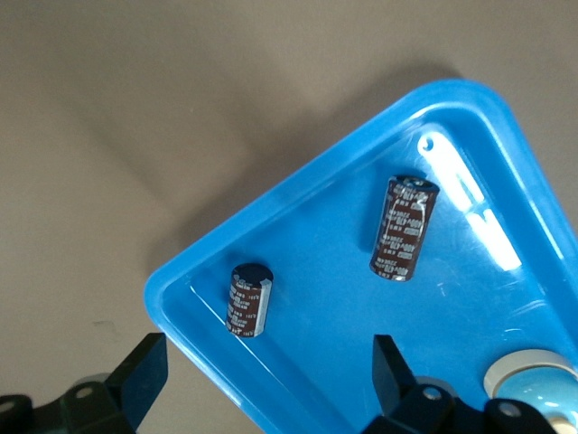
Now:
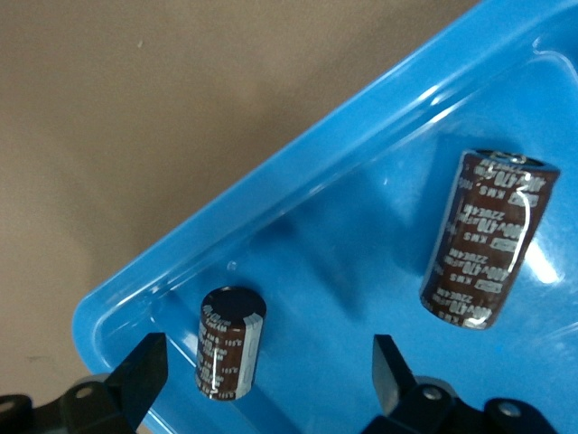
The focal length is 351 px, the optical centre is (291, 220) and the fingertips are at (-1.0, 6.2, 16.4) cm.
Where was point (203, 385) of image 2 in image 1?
[233, 327]
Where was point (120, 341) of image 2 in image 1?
[173, 303]
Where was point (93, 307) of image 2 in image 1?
[158, 279]
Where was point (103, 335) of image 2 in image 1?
[163, 299]
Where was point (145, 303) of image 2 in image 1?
[188, 277]
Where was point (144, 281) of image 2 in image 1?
[193, 261]
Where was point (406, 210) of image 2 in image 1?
[360, 211]
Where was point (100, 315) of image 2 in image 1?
[163, 284]
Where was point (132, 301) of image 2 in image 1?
[185, 274]
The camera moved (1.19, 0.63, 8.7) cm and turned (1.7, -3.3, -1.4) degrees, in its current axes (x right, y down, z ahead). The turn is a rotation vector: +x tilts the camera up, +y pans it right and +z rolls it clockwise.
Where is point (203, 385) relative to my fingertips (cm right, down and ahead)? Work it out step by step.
Same point in image 1: (233, 327)
Lens distortion: small
With the camera's turn undone = (233, 327) rotated by (-1.7, 3.3, 1.4) degrees = (250, 336)
Parallax in y = 336 - 385 = -49 px
Pixels from centre = 336 - 220 = 116 px
Depth = (focal length * move down - pixels from centre * move ahead) / parallax = (351 * 0.63 - 116 * 8.7) / (-49) = (221.13 - 1009.2) / (-49) = -788.07 / (-49) = 16.1 cm
Right of the camera = (x - centre x) * depth / focal length = (203 - 291) * 16.1 / 351 = -4.0 cm
Down from the camera = (y - centre y) * depth / focal length = (385 - 220) * 16.1 / 351 = 7.6 cm
From the fingertips = (right, down, depth) - fingertips = (-4.0, 7.6, 16.1) - (-1.0, 6.2, 16.4) = (-3.0, 1.4, -0.3) cm
Would the fingertips close on that exact spot? maybe
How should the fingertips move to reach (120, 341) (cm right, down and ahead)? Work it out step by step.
Same point in image 1: (173, 303)
Lens distortion: small
With the camera's turn undone = (173, 303) rotated by (-1.7, 3.3, 1.4) degrees = (192, 310)
Parallax in x = 192 - 120 = 72 px
Pixels from centre = 192 - 291 = -99 px
Depth = (focal length * move right - pixels from centre * move ahead) / parallax = (351 * 1.19 - (-99) * 8.7) / 72 = (417.69 - (-861.3)) / 72 = 1278.99 / 72 = 17.8 cm
Right of the camera = (x - centre x) * depth / focal length = (120 - 291) * 17.8 / 351 = -8.7 cm
Down from the camera = (y - centre y) * depth / focal length = (341 - 220) * 17.8 / 351 = 6.1 cm
From the fingertips = (right, down, depth) - fingertips = (-8.7, 6.1, 17.8) - (-1.0, 6.2, 16.4) = (-7.7, -0.1, 1.4) cm
Would the fingertips close on that exact spot? no
